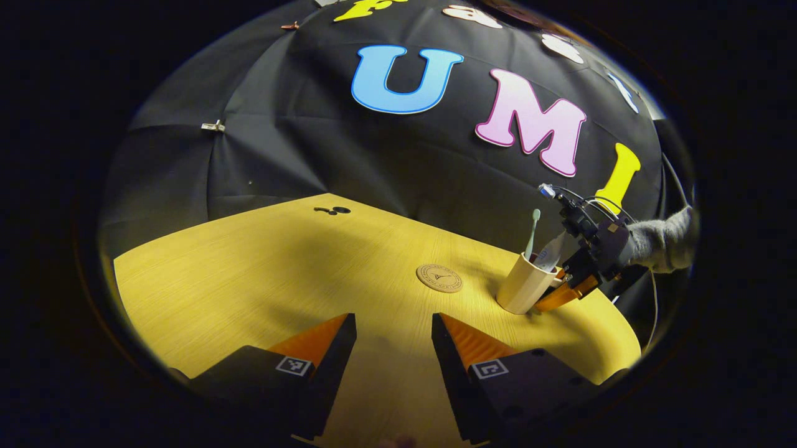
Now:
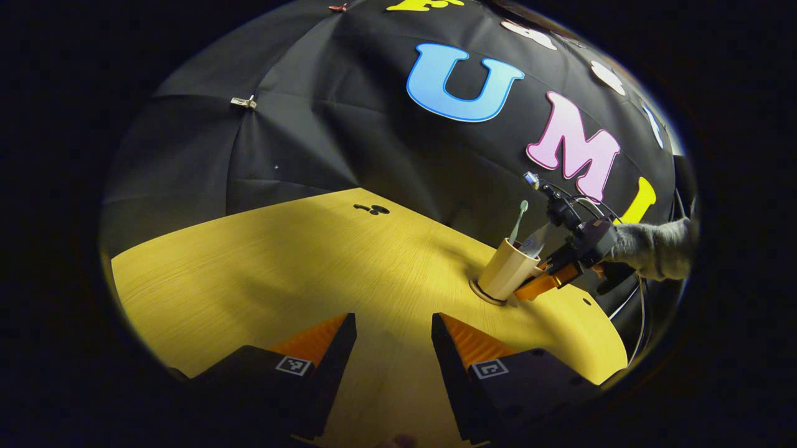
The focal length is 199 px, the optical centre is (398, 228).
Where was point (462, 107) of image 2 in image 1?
[405, 101]
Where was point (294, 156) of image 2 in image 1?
[265, 170]
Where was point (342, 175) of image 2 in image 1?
[310, 183]
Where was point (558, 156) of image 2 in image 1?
[512, 132]
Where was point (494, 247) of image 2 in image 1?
[467, 236]
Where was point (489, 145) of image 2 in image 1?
[439, 133]
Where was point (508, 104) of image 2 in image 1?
[450, 89]
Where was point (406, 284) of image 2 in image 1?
[340, 270]
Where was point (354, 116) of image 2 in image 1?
[311, 127]
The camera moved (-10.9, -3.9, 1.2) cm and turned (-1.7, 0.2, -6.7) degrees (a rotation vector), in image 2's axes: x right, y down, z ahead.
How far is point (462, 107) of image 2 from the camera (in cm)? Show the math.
In image 1: (405, 101)
Lens distortion: too large to triangulate
Estimated depth ≈ 43.4 cm
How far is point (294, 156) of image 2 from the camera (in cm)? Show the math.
In image 1: (265, 170)
Lens distortion: too large to triangulate
Estimated depth ≈ 55.7 cm
